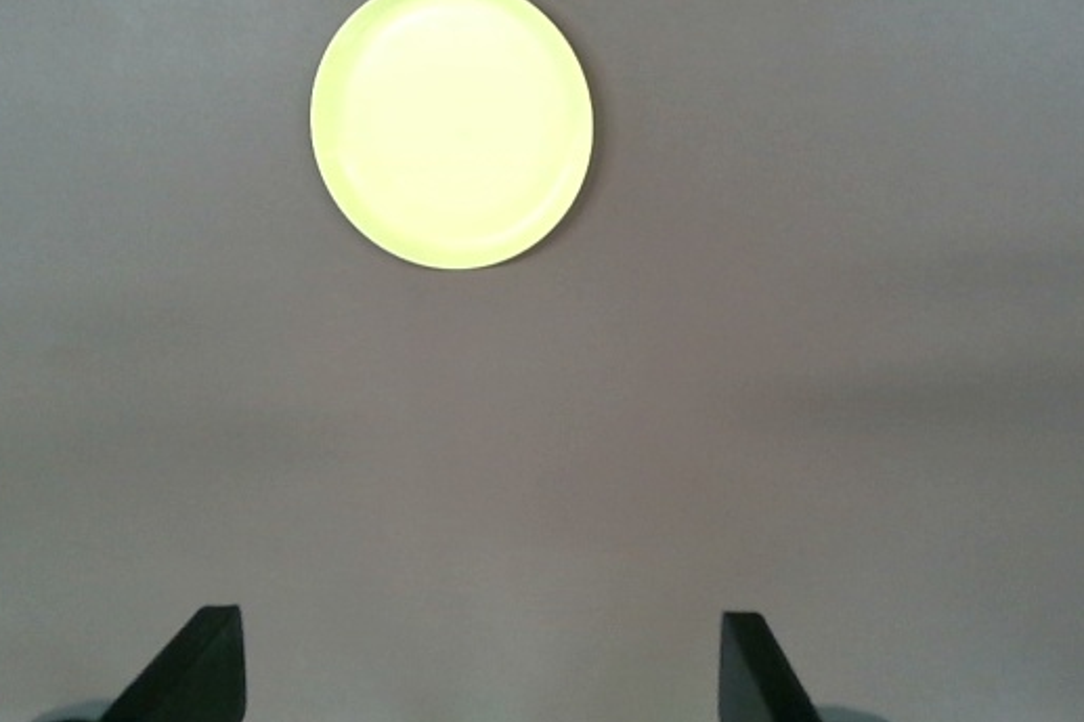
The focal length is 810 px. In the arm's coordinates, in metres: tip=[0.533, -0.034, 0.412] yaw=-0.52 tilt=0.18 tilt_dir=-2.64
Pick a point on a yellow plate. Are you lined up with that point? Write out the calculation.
Yellow plate: at (451, 118)
Where the gripper would land: (577, 265)
Offset right in the picture ≈ -0.084 m
Offset up in the picture ≈ 0.100 m
Picture right, in the arm's axes = (cos(yaw), sin(yaw)) = (cos(-0.52), sin(-0.52)) = (0.868, -0.497)
Picture up, in the arm's axes = (-sin(yaw), cos(yaw)) = (0.497, 0.868)
Move = offset right · picture right + offset up · picture up = -0.084 · (0.868, -0.497) + 0.100 · (0.497, 0.868) = (-0.023, 0.129) m
New position = tip + move = (0.533, -0.034) + (-0.023, 0.129) = (0.510, 0.095) m
Distance to move = √((-0.023)² + 0.129²) = 0.131 m
Lined up (within 0.02 m)? 0.131 ≥ 0.02, so no
